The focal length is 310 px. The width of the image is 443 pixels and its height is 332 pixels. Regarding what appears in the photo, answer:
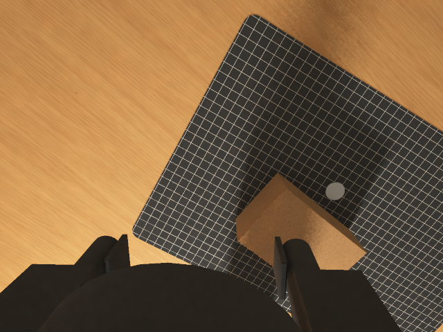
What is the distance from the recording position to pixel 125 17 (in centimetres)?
28.9

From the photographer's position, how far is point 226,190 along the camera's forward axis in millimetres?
337

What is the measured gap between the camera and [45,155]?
32.9 centimetres

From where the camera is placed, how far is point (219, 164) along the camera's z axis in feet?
1.08

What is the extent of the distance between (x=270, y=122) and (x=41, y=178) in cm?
25.4

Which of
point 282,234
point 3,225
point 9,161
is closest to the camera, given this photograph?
point 282,234

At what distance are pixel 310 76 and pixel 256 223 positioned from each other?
15.2 cm

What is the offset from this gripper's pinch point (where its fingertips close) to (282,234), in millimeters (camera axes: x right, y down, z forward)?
(67, 29, 166)

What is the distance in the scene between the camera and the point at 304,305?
0.09 meters

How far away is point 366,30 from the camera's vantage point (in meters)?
0.29

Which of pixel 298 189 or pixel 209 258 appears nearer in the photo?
pixel 298 189

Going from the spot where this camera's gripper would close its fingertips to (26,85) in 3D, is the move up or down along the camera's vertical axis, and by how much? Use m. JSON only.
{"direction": "up", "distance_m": 0.116}

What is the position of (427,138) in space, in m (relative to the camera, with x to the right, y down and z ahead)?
(0.212, -0.028, 0.318)

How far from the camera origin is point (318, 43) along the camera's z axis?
0.963 feet

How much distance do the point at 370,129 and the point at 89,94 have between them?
286 mm

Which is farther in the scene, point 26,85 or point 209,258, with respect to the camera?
point 209,258

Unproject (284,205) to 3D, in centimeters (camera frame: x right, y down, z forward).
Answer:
(5.9, 3.7, 28.9)

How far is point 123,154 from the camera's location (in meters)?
0.33

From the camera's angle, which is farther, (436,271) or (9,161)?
(436,271)

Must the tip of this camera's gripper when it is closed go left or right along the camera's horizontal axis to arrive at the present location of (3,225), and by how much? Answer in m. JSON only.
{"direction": "left", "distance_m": 0.241}

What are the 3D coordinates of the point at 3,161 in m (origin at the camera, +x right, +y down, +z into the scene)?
(-0.234, -0.005, 0.332)

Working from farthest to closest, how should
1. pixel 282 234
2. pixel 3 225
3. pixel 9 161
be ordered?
1. pixel 3 225
2. pixel 9 161
3. pixel 282 234

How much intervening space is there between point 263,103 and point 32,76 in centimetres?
23.0

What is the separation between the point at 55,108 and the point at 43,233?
0.15 metres

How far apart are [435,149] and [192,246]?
11.08 inches

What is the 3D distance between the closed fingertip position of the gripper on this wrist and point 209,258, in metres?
0.24

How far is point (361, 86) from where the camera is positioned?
30.4 centimetres
